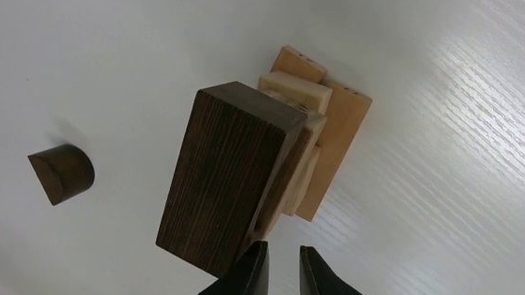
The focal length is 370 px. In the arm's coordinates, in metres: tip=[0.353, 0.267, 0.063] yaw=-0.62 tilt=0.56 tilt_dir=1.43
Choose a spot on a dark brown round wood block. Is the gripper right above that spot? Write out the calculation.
Dark brown round wood block: pixel (62, 167)
Where the gripper would land: (313, 196)
Gap right in the picture ≈ -0.162 m
Gap up in the picture ≈ 0.007 m
Picture right, in the arm's axes = (cos(yaw), sin(yaw)) = (cos(-0.62), sin(-0.62)) = (0.814, -0.581)
Picture up, in the arm's axes = (-sin(yaw), cos(yaw)) = (0.581, 0.814)
Move = gap right · picture right + gap up · picture up = -0.162 · (0.814, -0.581) + 0.007 · (0.581, 0.814) = (-0.128, 0.100) m
Goal = tip + move = (0.353, 0.267) + (-0.128, 0.100) = (0.225, 0.367) m
Distance to move = √((-0.128)² + 0.100²) = 0.162 m
Lined up (within 0.02 m)? 0.162 ≥ 0.02, so no
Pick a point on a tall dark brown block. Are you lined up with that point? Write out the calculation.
Tall dark brown block: pixel (241, 132)
Where the gripper would land: (313, 196)
Gap right in the picture ≈ -0.004 m
Gap up in the picture ≈ 0.052 m
Picture right, in the arm's axes = (cos(yaw), sin(yaw)) = (cos(-0.62), sin(-0.62)) = (0.814, -0.581)
Picture up, in the arm's axes = (-sin(yaw), cos(yaw)) = (0.581, 0.814)
Move = gap right · picture right + gap up · picture up = -0.004 · (0.814, -0.581) + 0.052 · (0.581, 0.814) = (0.027, 0.045) m
Goal = tip + move = (0.353, 0.267) + (0.027, 0.045) = (0.380, 0.312) m
Distance to move = √(0.027² + 0.045²) = 0.052 m
Lined up (within 0.02 m)? 0.052 ≥ 0.02, so no
